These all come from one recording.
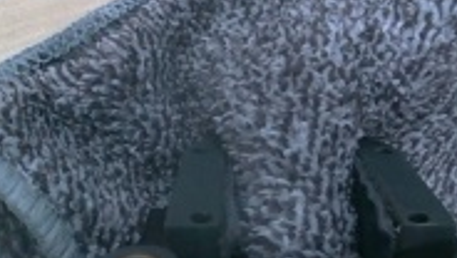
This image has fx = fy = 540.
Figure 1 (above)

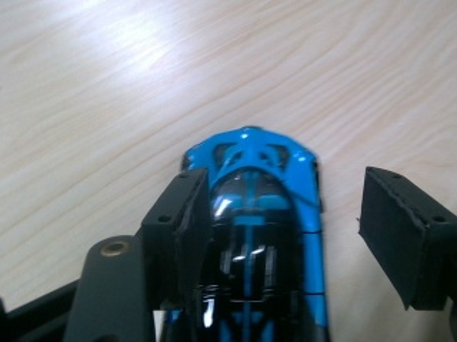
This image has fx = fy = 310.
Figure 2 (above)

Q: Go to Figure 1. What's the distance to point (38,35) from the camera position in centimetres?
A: 14.0cm
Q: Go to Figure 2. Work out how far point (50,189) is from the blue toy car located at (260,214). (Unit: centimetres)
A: 11.7cm
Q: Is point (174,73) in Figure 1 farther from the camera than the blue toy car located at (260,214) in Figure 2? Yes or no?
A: No
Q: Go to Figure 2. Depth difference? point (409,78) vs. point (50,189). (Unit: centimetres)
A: 3.2cm
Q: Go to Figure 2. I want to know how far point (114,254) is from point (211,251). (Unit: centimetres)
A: 4.2cm
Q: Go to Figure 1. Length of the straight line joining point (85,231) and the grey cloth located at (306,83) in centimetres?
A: 4.4cm
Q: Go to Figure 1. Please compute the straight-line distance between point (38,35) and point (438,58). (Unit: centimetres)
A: 9.7cm
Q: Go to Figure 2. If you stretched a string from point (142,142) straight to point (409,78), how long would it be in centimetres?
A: 18.4cm
